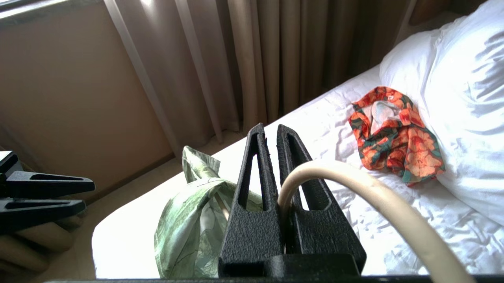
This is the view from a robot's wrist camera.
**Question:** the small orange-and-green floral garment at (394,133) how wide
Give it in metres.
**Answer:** 0.254

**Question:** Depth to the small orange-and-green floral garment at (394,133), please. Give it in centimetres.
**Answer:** 85.9

